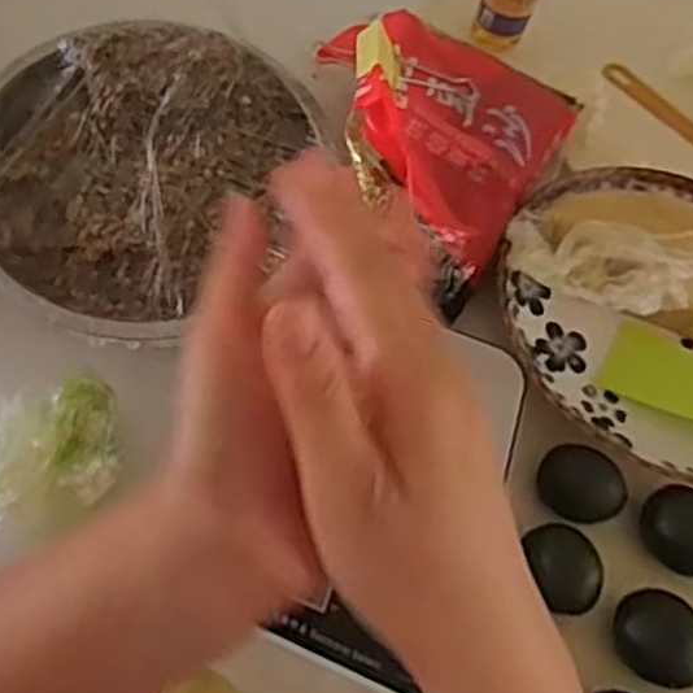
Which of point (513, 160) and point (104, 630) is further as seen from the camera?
point (513, 160)

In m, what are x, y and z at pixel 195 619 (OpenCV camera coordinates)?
(-0.049, 0.084, 0.289)

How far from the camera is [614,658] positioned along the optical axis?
0.454 metres

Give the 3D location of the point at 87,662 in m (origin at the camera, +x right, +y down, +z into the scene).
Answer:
(-0.085, 0.099, 0.292)

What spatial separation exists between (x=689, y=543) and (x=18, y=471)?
323 millimetres

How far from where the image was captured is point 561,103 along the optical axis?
55.6 centimetres

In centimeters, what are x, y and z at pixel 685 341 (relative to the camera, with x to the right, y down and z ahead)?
(18.9, -0.8, 53.7)

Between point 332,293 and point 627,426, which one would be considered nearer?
point 332,293

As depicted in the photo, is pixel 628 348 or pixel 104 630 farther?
pixel 628 348

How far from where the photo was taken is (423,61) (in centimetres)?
52.3

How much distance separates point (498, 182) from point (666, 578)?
0.702 feet

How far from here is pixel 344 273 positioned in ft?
0.894

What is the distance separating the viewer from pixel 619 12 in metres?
0.649

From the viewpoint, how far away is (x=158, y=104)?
1.540 feet

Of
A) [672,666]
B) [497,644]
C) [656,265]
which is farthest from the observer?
[656,265]

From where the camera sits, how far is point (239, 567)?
28.6cm

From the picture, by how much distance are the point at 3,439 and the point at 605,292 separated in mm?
322

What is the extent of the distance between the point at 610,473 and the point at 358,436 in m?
0.258

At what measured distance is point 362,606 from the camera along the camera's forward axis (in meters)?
0.267

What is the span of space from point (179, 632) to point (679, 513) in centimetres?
28.3

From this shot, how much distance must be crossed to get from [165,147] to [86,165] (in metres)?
0.047

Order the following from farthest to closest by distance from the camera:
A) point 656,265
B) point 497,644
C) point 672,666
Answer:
1. point 656,265
2. point 672,666
3. point 497,644

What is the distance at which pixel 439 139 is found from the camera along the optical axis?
1.628ft
